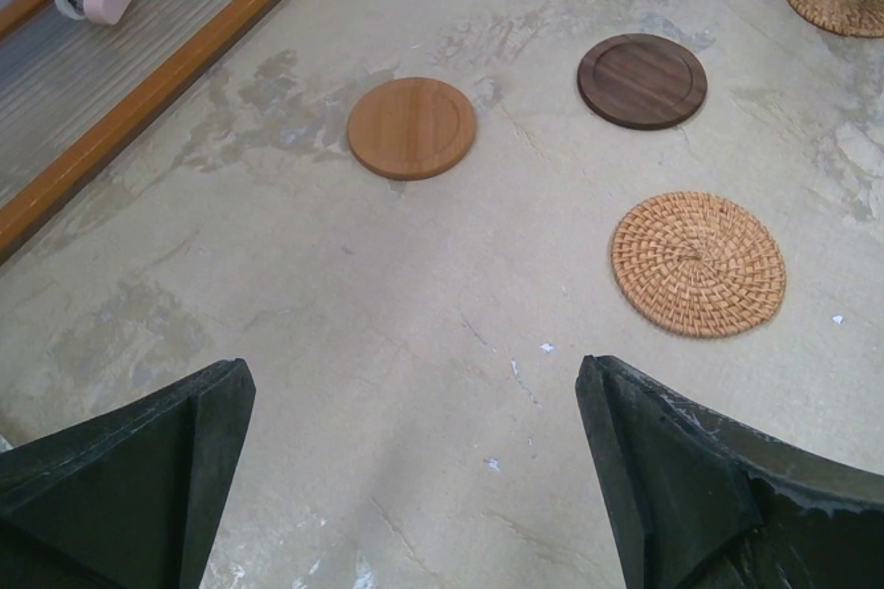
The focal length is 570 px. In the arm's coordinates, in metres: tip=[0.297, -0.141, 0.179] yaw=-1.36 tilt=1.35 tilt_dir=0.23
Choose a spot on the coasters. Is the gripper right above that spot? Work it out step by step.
Coasters: pixel (412, 130)
Where the gripper would land: (460, 485)
Offset right in the image ≈ -0.031 m
Offset up in the image ≈ 0.233 m
Image right, in the arm's axes = (cos(yaw), sin(yaw)) = (cos(-1.36), sin(-1.36)) = (0.209, -0.978)
Image up, in the arm's axes = (-sin(yaw), cos(yaw)) = (0.978, 0.209)
Move = offset right × image right + offset up × image up = -0.031 × (0.209, -0.978) + 0.233 × (0.978, 0.209) = (0.221, 0.079) m
Target = tip + move = (0.297, -0.141) + (0.221, 0.079) = (0.518, -0.062) m
Length of the move = √(0.221² + 0.079²) = 0.235 m
Lined up (within 0.02 m)? 0.235 ≥ 0.02, so no
